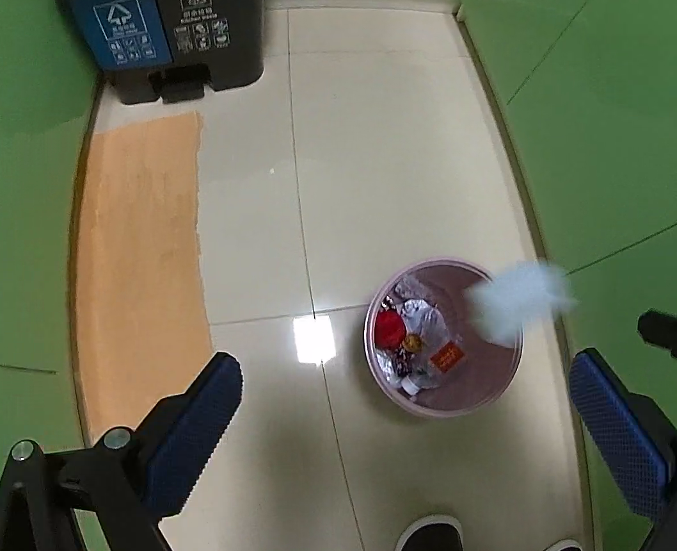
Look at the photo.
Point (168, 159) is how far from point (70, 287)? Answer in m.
0.325 meters
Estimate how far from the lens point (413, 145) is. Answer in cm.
78.4 centimeters
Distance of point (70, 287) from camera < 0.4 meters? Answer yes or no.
no
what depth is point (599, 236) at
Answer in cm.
54.6 centimeters
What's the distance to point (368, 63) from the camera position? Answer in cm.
82.7 centimeters
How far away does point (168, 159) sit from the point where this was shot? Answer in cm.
73.1 centimeters
